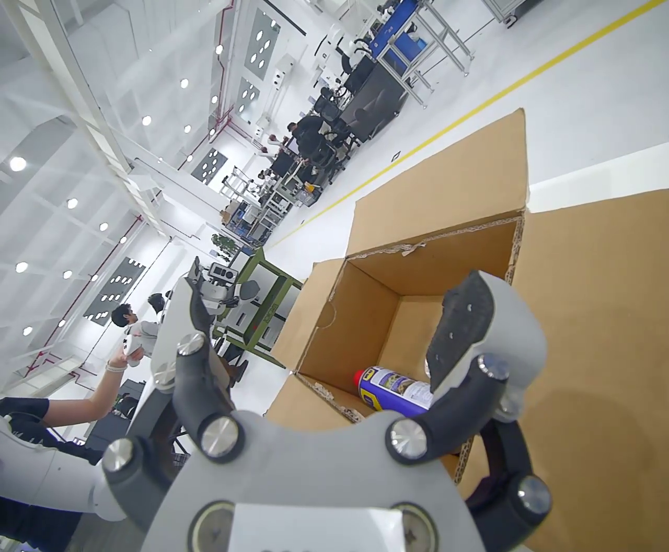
Tell me if the spot at (457, 170) is farther away than the spot at (167, 406). Yes or no?
Yes.
Find the real distance, not the image one, between the spot at (127, 279) and the spot at (167, 406).
~728.9 cm
does the spot at (127, 279) exceed 360 cm in distance from the camera
Yes or no?
Yes.
Measure the spot at (589, 310) to the spot at (457, 170), straight line.
Approximately 21.2 cm.
Compute the norm of the vector from the spot at (504, 300) to the spot at (475, 384).
It's about 2.9 cm.
